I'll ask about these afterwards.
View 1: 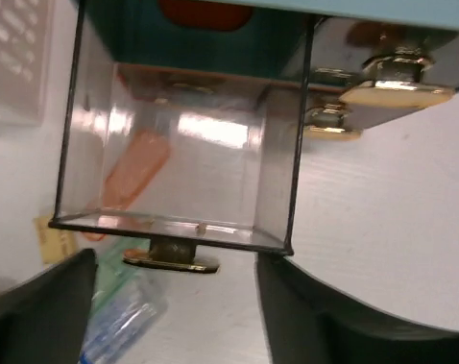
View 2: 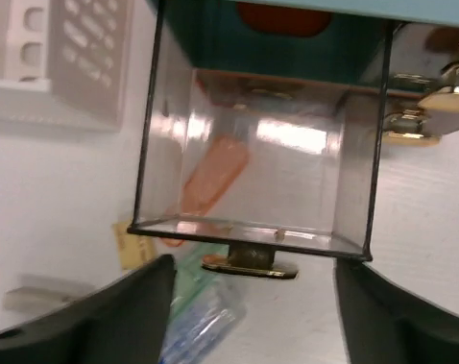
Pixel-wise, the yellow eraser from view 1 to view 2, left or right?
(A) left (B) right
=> (B)
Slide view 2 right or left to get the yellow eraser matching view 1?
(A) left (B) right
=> (A)
